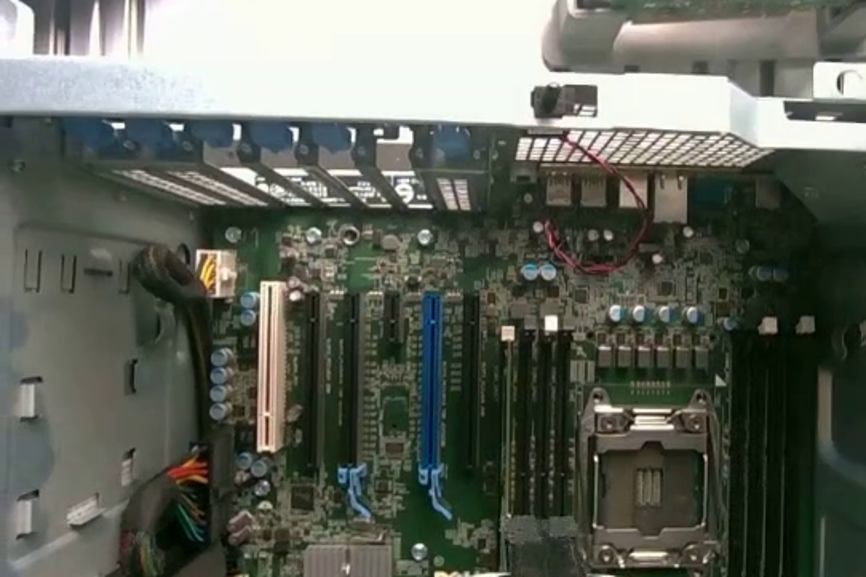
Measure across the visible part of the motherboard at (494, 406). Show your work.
True size ≈ 28.2 cm
Opposite edges: (234, 429), (761, 383)
Size in pixels = √((761 - 234)² + (429 - 383)²) = 529 px
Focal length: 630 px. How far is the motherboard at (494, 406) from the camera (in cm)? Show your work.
Depth = focal length × true size / size in pixels = 630 × 28.2 / 529 = 33.6 cm
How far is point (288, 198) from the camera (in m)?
0.313
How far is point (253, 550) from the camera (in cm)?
33.0
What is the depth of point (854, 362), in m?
0.315
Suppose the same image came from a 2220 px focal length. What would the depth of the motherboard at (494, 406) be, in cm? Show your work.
Depth = focal length × true size / size in pixels = 2220 × 28.2 / 529 = 118.3 cm
